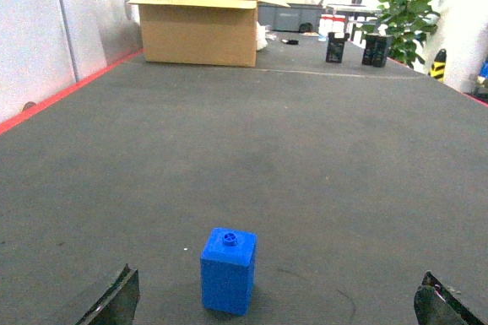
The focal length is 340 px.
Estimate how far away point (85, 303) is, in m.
0.081
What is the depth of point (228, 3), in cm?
122.6
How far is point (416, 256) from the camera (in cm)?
41.9
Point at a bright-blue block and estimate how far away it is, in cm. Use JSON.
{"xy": [229, 254], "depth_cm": 30.4}
